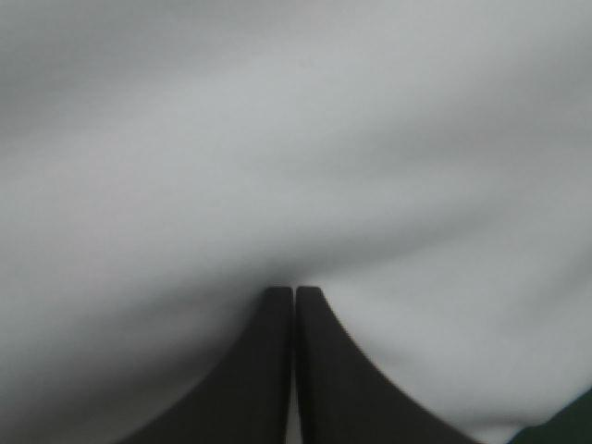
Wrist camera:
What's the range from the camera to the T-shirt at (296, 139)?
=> 12.2 centimetres
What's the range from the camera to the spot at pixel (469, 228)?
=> 14.5 centimetres
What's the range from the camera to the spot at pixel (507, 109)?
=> 14.9 centimetres
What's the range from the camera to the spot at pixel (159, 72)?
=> 11.0 centimetres
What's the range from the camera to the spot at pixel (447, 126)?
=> 14.1 centimetres
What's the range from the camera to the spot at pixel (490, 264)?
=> 14.8 centimetres
